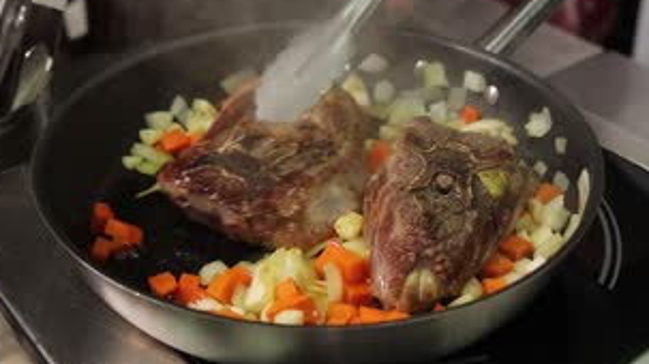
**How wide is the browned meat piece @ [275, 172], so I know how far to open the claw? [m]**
0.101 metres

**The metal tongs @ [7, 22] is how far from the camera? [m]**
0.826 metres

